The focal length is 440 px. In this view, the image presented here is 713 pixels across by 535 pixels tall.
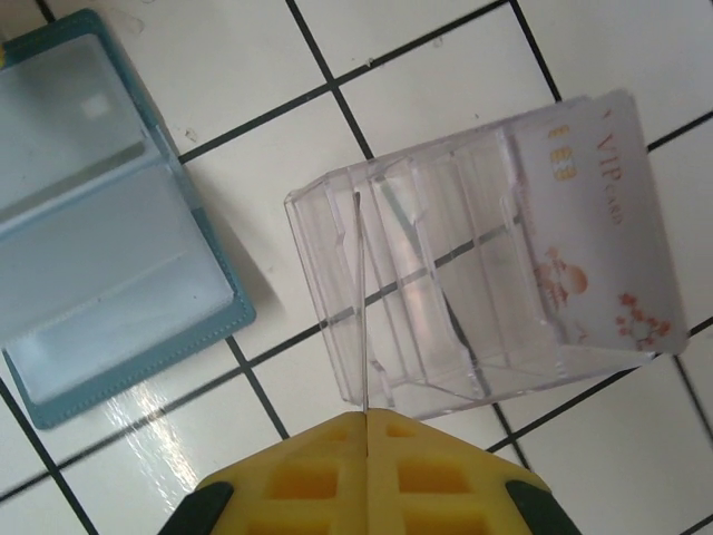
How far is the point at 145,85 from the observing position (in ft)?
0.658

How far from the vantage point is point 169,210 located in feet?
0.636

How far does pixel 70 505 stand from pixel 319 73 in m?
0.236

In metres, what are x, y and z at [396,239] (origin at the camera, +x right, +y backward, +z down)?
(0.019, -0.214, -0.016)

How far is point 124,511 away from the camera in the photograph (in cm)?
20.9

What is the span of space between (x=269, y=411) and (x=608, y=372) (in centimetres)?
17.6

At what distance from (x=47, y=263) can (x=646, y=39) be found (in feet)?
1.015

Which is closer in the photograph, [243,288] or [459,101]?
[243,288]

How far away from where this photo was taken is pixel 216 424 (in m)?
0.211

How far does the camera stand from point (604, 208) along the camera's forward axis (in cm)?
16.3

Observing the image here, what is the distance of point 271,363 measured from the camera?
0.213 metres

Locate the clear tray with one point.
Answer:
[316, 245]

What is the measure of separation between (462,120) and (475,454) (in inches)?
7.21

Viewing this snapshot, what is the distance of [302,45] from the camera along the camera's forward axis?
0.207m

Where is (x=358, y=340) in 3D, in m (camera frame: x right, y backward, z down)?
(0.001, -0.214, 0.033)

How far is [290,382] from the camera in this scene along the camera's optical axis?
214 mm

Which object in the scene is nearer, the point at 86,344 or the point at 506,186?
the point at 86,344
